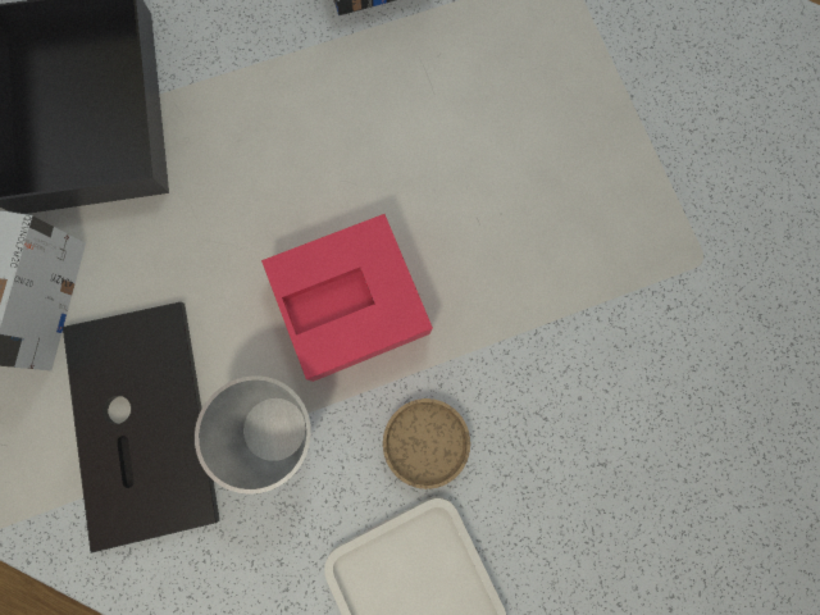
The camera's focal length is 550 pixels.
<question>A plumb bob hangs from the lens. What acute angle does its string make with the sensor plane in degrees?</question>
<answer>80 deg.</answer>
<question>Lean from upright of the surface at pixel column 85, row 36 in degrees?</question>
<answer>90 deg.</answer>
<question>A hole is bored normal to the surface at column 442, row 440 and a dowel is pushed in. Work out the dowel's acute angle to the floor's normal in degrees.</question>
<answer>0 deg.</answer>
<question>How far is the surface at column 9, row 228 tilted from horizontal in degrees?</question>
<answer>0 deg.</answer>
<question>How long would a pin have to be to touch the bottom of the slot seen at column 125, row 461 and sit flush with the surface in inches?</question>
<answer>0.3 in.</answer>
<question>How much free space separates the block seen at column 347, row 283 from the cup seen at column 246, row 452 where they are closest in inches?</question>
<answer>0.6 in.</answer>
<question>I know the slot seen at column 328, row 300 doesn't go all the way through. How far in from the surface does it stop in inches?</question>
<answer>0.6 in.</answer>
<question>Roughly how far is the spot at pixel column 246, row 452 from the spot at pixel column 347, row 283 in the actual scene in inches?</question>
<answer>6.6 in.</answer>
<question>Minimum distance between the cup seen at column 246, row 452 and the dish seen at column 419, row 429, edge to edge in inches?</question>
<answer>2.4 in.</answer>
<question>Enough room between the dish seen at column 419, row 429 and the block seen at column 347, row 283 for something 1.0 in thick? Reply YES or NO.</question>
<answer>YES.</answer>
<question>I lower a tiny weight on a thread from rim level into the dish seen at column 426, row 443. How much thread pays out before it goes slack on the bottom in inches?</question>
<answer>0.4 in.</answer>
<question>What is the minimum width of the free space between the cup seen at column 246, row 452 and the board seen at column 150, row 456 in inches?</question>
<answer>1.1 in.</answer>
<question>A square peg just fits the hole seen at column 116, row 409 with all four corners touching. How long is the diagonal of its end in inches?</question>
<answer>0.9 in.</answer>
